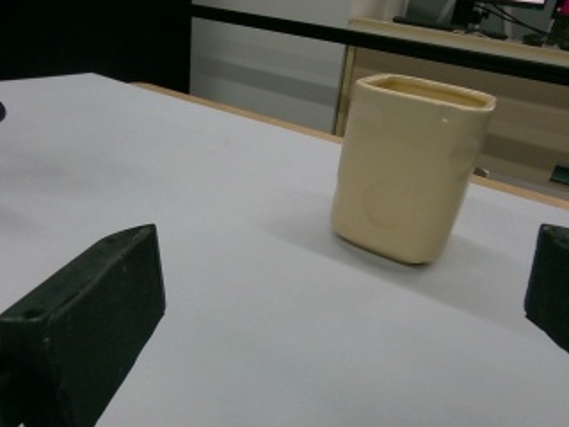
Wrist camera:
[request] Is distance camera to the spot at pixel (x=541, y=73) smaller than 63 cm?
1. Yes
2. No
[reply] 2. No
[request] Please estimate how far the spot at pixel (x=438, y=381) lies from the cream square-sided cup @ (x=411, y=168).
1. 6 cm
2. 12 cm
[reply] 2. 12 cm
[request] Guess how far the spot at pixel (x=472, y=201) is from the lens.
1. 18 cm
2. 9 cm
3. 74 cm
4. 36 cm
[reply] 4. 36 cm
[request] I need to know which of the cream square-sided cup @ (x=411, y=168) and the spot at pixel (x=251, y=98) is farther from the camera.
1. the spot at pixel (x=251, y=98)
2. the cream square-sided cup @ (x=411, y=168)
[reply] 1. the spot at pixel (x=251, y=98)
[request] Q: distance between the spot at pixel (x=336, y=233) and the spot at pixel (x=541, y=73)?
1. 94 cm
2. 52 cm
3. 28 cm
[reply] 1. 94 cm
